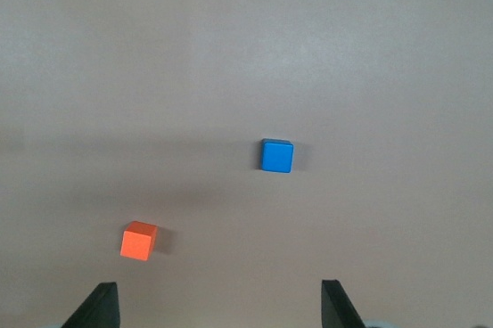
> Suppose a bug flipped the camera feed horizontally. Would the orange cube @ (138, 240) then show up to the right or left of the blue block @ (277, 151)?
Right.
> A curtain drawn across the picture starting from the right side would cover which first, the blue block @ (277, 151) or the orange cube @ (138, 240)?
The blue block.
